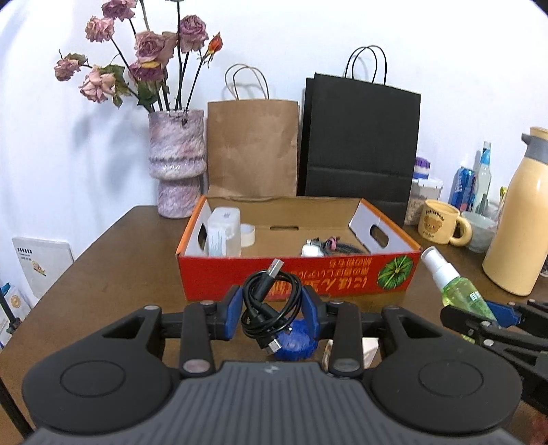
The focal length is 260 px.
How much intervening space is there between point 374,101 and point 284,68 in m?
0.227

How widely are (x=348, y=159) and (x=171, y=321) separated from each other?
0.496 m

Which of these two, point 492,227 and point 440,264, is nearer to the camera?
point 440,264

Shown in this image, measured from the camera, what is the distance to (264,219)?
517 millimetres

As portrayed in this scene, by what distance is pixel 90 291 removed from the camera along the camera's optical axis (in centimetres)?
30.0

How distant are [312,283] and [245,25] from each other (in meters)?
0.588

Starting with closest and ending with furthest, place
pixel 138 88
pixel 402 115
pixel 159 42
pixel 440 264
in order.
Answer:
pixel 440 264
pixel 159 42
pixel 138 88
pixel 402 115

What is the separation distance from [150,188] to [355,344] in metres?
0.685

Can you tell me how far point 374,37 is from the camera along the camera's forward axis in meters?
0.477

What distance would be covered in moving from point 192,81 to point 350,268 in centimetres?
54.3

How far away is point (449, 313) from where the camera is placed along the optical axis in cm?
15.7

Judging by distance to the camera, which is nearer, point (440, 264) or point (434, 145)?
point (440, 264)

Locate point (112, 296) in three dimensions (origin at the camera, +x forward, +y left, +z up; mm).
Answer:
(298, 224, -95)

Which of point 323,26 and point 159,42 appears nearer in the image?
point 159,42

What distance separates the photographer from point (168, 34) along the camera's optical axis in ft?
1.060

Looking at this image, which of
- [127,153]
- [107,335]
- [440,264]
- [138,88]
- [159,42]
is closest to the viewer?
[107,335]

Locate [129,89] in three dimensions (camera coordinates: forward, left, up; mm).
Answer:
(404, 291, 282)

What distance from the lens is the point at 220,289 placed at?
0.305 m

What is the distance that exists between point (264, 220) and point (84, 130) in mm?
593

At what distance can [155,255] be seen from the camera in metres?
0.407

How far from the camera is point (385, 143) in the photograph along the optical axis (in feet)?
1.612

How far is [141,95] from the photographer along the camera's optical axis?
1.404 ft

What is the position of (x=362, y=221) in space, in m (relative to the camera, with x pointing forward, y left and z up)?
(0.499, -0.182, 0.015)
